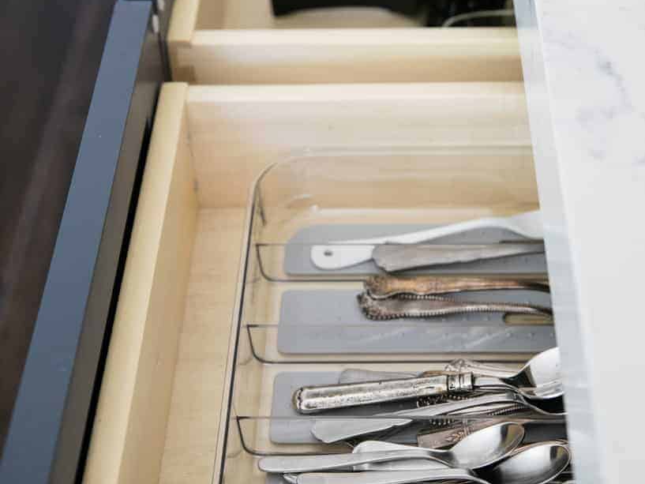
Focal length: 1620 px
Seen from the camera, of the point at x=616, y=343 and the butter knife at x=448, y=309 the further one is the butter knife at x=448, y=309.
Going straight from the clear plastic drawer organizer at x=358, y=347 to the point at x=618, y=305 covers 27.7 cm.
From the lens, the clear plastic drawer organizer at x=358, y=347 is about 102.3 cm away.
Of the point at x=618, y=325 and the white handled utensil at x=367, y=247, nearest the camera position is the point at x=618, y=325.
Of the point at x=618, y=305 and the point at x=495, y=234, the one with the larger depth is the point at x=495, y=234.
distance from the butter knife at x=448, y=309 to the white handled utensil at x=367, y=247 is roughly 7.6 cm
